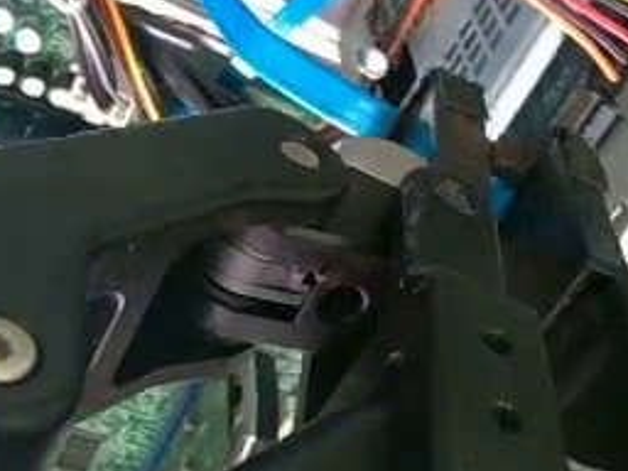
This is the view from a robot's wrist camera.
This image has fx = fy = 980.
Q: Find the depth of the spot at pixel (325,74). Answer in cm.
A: The depth of the spot at pixel (325,74) is 16.2 centimeters.
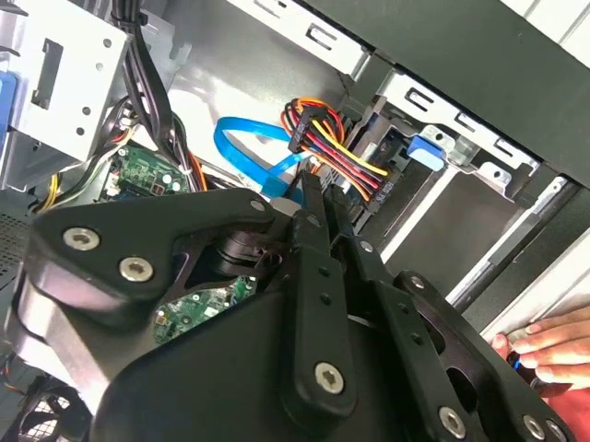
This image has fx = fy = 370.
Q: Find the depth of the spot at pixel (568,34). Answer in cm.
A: The depth of the spot at pixel (568,34) is 29.4 centimeters.
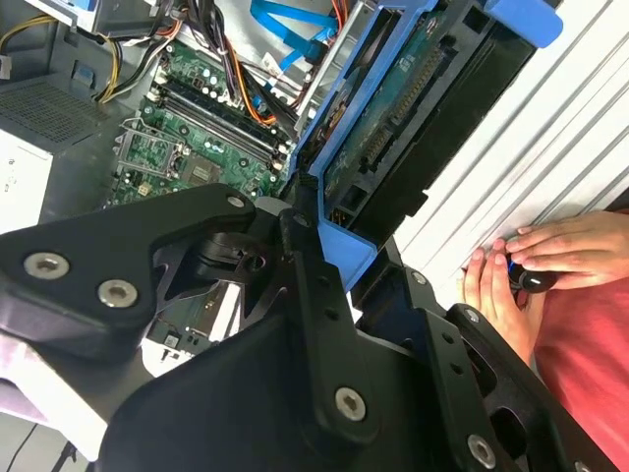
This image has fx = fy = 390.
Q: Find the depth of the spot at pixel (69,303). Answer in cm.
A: The depth of the spot at pixel (69,303) is 6.3 centimeters.
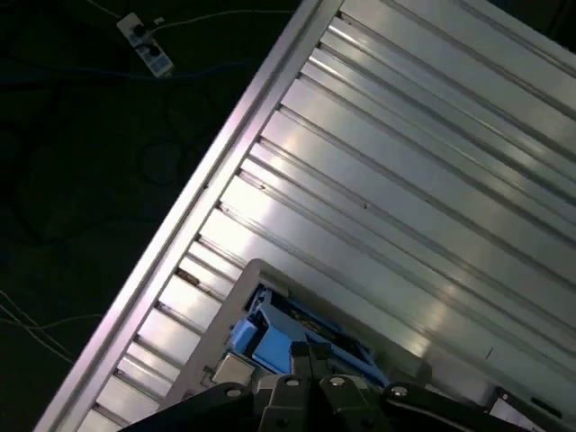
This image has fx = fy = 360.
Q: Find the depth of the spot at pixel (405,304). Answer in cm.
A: The depth of the spot at pixel (405,304) is 36.7 centimeters.
